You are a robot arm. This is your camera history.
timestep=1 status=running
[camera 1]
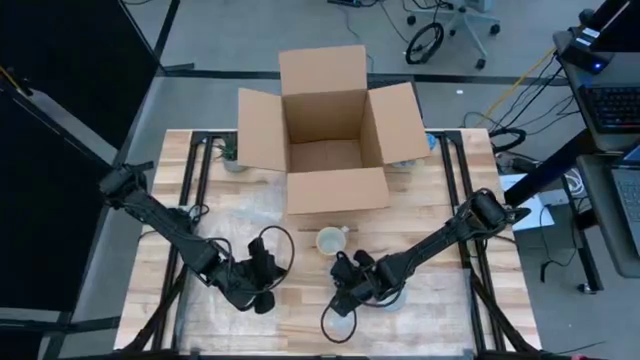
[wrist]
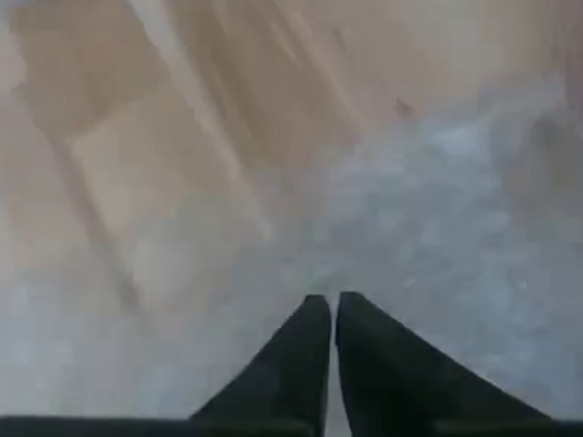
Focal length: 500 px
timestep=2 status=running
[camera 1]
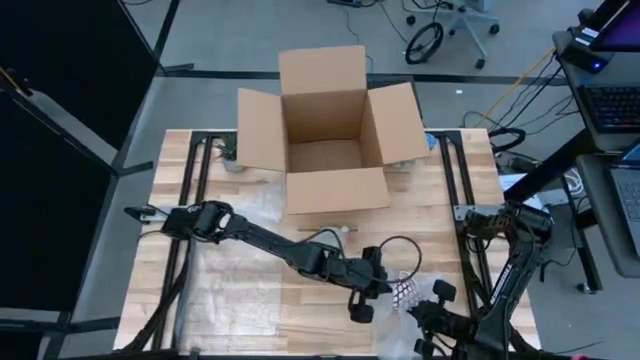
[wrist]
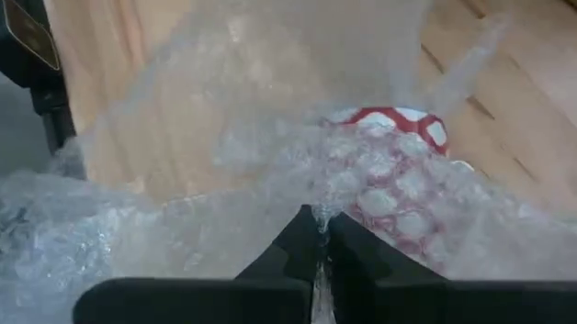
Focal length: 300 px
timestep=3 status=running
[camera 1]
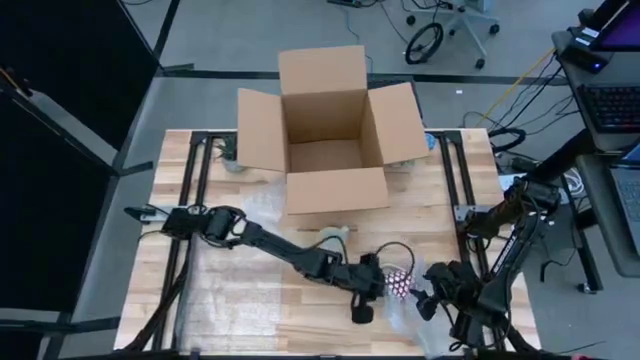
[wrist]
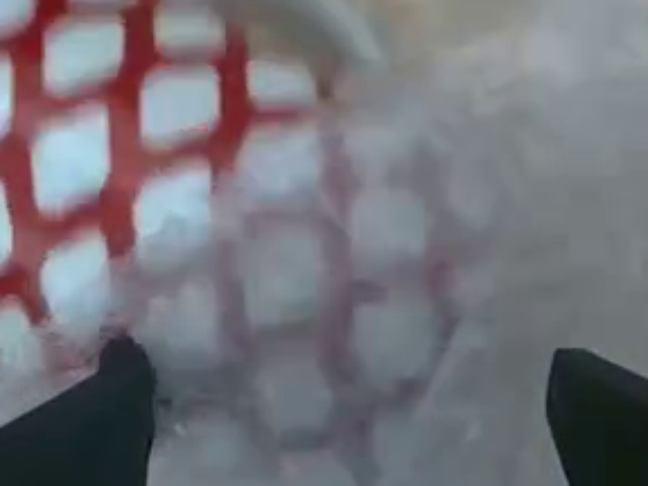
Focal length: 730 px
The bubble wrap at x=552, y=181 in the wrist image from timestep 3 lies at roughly 174 mm from the camera.
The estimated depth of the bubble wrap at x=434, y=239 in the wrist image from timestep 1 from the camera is 150 mm.
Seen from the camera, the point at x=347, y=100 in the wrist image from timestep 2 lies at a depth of 248 mm.
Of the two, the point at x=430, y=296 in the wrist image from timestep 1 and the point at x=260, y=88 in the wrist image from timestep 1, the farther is the point at x=260, y=88 in the wrist image from timestep 1.
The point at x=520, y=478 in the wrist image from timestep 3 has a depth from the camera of 158 mm.
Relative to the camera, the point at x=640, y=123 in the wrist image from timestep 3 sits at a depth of 174 mm.
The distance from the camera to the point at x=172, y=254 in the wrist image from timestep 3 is 120 mm.
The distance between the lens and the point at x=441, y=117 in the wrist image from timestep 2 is 243 mm.
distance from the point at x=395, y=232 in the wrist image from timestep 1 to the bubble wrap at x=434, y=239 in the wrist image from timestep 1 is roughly 12 mm
